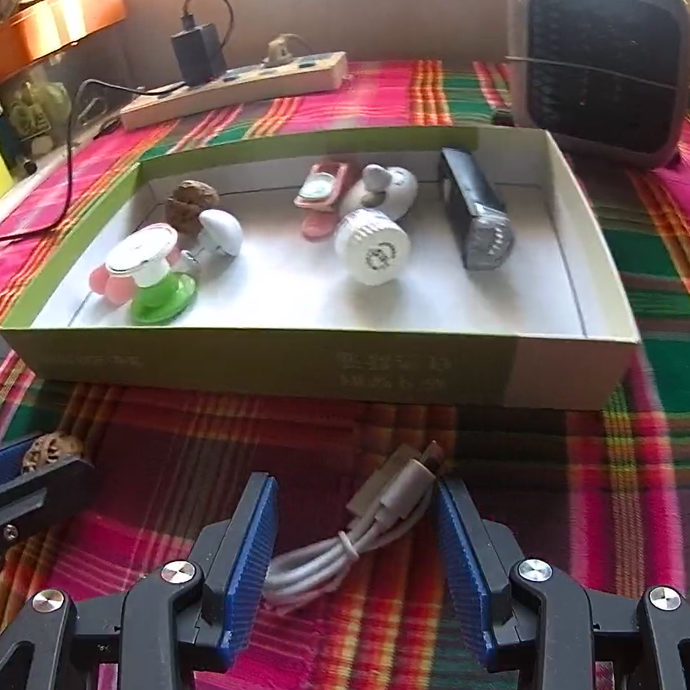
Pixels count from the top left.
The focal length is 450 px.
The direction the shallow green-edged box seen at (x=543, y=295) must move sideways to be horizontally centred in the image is left.
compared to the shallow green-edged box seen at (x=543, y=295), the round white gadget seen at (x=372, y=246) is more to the left in this shot.
